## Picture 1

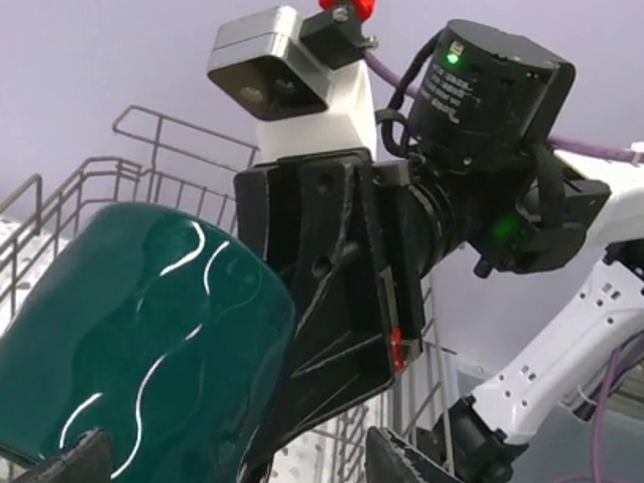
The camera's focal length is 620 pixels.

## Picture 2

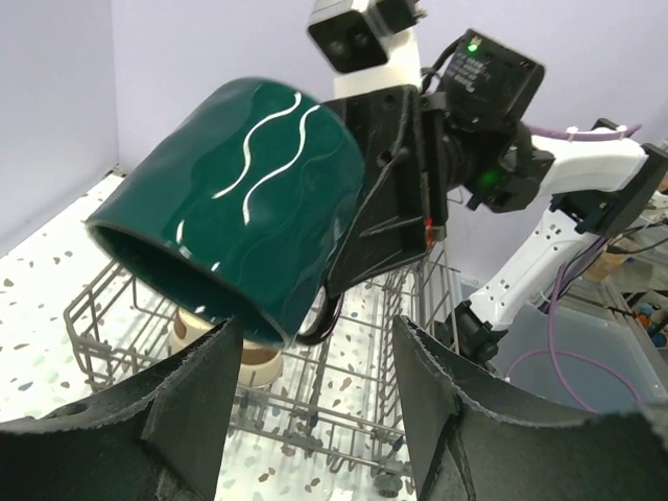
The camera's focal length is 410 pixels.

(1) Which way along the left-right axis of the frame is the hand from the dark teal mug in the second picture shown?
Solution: Right
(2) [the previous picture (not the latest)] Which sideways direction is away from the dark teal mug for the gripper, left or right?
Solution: Right
